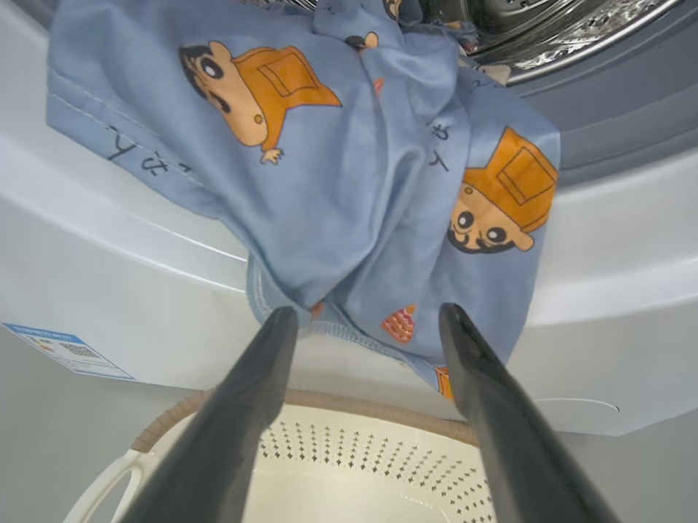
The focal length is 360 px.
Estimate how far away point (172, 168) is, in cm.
10.5
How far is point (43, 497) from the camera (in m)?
0.309
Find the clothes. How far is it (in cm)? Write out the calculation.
Pixel: (349, 160)
Edge pixels: (49, 47), (544, 241)
Apparent span = sqrt((544 - 49)^2 + (241 - 47)^2) = 532 px
True span ≈ 17.9 cm
Depth = focal length * true span / apparent span = 360 * 17.9 / 532 = 12.1 cm
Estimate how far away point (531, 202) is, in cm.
13.7
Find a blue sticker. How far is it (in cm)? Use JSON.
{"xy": [70, 352], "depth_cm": 28.6}
